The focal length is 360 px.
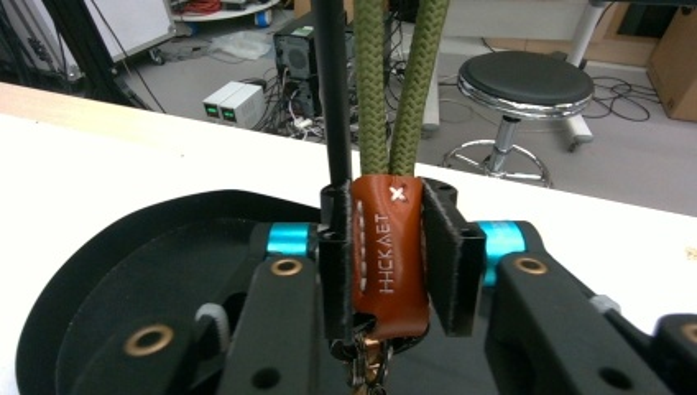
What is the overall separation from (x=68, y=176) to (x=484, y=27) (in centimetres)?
160.2

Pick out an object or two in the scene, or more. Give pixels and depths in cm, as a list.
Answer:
- brown leather key tag (390, 239): 8.8 cm
- thin black rod (331, 81): 14.8 cm

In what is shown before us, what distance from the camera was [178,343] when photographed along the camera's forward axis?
53 millimetres

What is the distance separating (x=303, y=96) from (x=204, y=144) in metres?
1.291

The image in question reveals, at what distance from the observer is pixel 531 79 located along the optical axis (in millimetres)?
848

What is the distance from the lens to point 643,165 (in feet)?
4.221

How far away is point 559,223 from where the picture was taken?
282 mm

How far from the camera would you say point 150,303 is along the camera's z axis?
0.222m

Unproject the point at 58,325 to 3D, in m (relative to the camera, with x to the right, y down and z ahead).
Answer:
(-0.164, 0.073, 0.201)

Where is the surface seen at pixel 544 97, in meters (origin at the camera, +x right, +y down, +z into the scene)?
(0.436, -0.219, 0.787)

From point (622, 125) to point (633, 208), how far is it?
1.521 m

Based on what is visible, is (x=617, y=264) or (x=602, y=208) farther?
(x=602, y=208)

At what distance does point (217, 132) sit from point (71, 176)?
0.467 ft

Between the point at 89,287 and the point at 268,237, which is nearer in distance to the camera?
the point at 268,237

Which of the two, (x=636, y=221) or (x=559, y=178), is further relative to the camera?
(x=559, y=178)

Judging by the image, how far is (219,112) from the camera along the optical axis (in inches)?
58.10

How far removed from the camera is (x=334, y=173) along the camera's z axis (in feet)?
0.601

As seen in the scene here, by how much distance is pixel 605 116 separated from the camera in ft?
5.040
